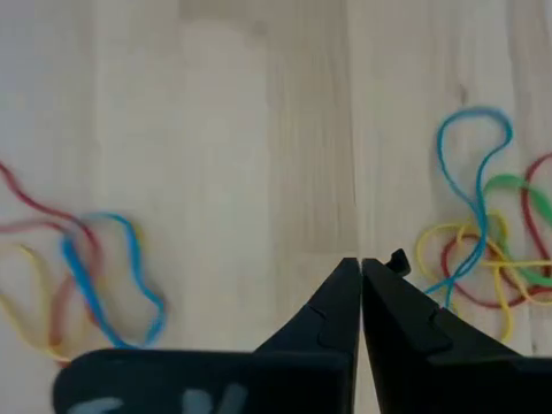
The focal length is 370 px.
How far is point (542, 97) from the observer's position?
19.9 centimetres

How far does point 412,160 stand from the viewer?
200mm

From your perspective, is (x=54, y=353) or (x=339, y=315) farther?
(x=54, y=353)

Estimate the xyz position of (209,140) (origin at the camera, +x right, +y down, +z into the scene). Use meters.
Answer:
(-0.035, -0.036, 0.208)

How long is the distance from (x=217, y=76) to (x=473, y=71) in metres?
0.144

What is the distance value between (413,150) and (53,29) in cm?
21.0

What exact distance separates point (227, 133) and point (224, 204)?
38 mm

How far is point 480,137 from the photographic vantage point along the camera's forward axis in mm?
199

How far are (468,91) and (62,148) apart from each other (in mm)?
226

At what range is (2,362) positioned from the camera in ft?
0.671

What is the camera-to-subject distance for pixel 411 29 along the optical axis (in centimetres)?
20.6

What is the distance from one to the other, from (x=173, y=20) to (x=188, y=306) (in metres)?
0.158

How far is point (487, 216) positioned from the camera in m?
0.195

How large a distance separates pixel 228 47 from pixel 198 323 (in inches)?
5.96

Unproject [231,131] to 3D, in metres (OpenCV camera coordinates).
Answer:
(-0.024, -0.041, 0.207)

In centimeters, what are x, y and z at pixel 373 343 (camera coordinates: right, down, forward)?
(2.3, 3.2, 8.6)

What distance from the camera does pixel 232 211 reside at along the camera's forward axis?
0.204 m

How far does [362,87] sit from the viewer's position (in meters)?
0.205

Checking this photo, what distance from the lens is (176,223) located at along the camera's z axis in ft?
0.673
